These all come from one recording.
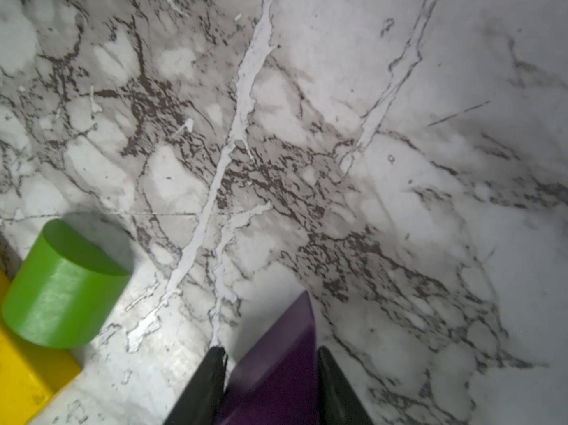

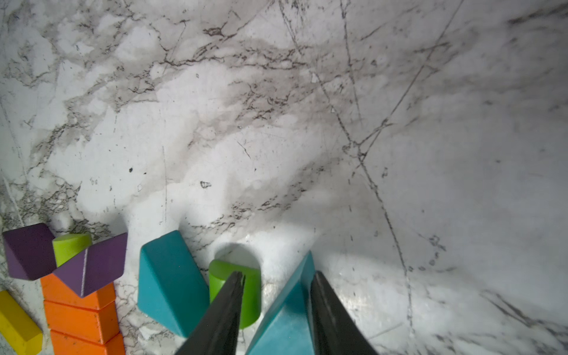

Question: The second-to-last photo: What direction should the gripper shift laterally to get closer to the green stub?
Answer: Left.

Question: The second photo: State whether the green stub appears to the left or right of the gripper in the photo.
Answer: Left.

